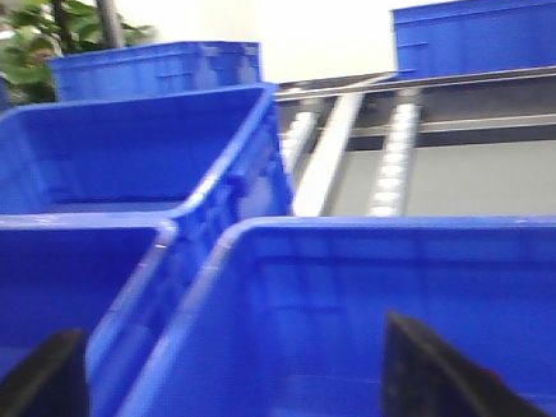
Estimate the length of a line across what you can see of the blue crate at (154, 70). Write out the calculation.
Real span ≈ 66.0 cm
Edge pixels: (55, 80), (260, 59)
Span in the image = √((260 − 55)² + (80 − 59)²) = 206 px
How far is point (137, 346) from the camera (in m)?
0.438
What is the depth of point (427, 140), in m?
1.077
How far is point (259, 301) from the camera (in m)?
0.519
